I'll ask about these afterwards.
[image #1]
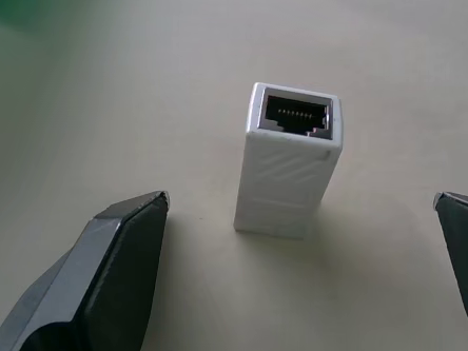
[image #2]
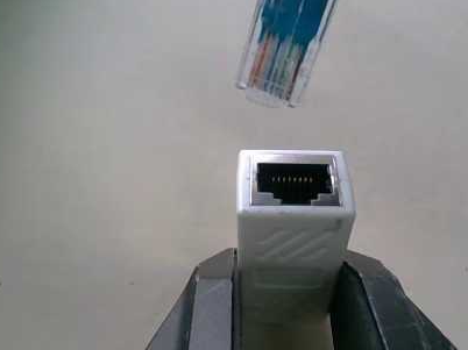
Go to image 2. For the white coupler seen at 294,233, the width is 0.8 in.
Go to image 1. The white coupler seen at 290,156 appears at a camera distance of 3.4 in.
